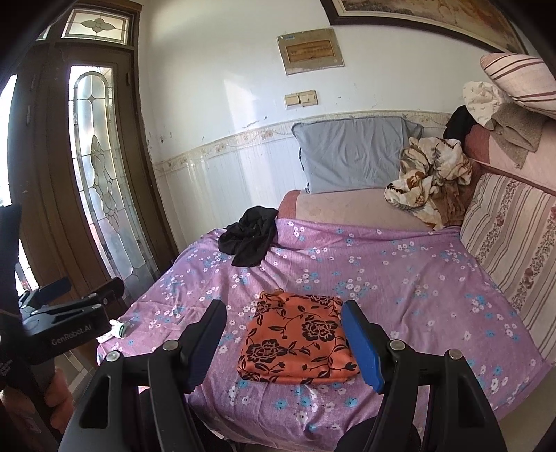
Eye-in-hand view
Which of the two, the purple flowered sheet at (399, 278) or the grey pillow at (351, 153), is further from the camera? That's the grey pillow.
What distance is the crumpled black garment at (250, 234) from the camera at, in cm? Somewhere near 96.4cm.
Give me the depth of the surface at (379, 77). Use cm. Approximately 75.8cm.
